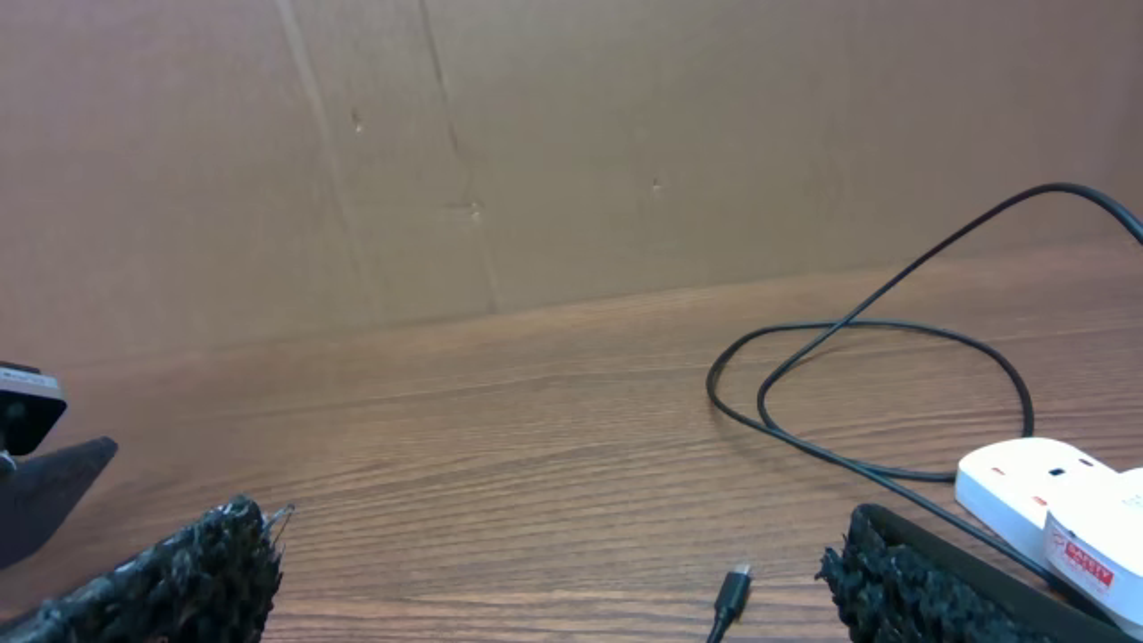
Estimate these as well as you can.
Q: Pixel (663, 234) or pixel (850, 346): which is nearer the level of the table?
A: pixel (850, 346)
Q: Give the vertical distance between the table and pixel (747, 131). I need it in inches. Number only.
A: 6.0
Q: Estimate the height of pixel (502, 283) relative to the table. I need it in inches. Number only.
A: 1.3
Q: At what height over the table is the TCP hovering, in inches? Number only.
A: 7.4
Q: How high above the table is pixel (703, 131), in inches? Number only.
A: 6.3
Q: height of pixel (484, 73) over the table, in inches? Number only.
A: 9.8
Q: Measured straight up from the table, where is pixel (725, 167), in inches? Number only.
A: 4.8
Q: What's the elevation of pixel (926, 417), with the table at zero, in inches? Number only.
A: 0.0
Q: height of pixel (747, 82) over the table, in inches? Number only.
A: 7.7
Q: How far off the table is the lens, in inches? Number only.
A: 10.2
